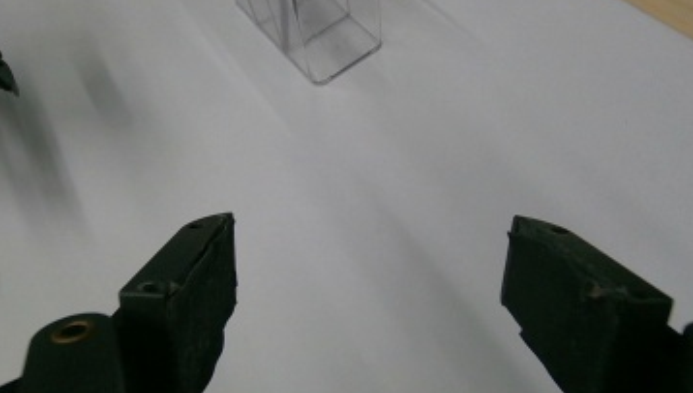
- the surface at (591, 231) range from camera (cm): 22.4
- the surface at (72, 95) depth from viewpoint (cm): 32.2
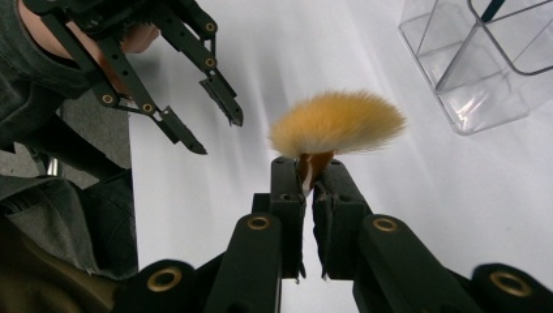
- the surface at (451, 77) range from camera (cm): 21.3
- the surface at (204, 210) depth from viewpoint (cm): 25.8
